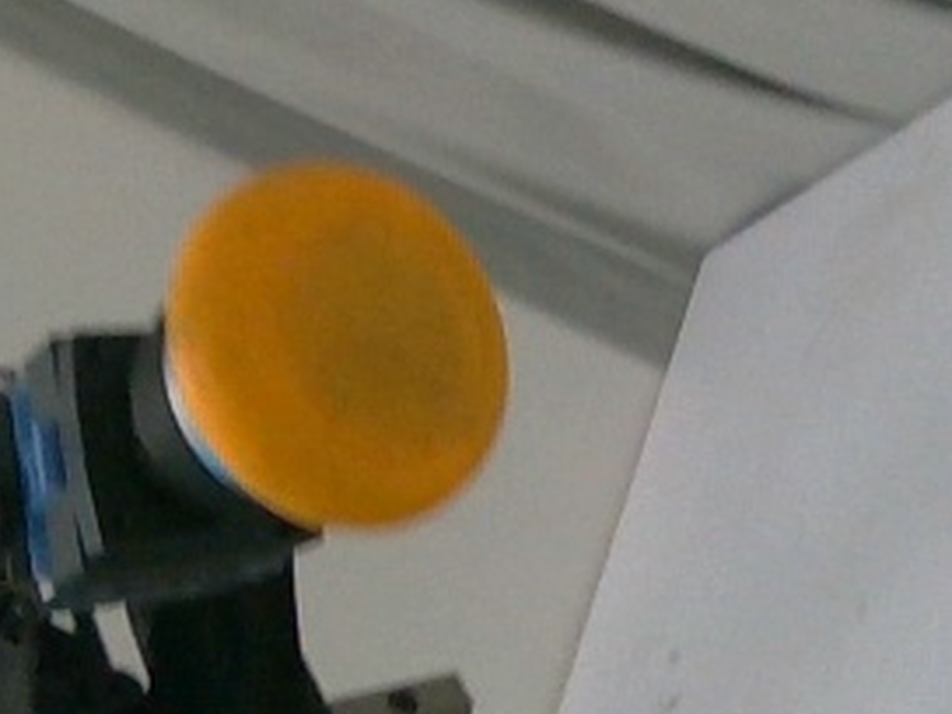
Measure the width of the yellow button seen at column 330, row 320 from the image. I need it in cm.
About 3.5 cm.
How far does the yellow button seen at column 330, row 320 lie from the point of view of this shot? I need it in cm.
The camera is 14.2 cm from the yellow button seen at column 330, row 320.
